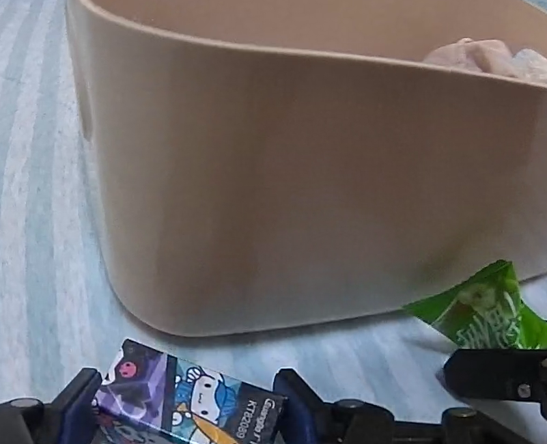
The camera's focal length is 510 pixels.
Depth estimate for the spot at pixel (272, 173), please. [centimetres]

12.1 centimetres

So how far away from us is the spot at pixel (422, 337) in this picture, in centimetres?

20.3 centimetres

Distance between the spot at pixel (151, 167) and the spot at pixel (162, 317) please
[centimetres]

6.1 centimetres

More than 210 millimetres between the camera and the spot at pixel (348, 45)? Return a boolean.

True

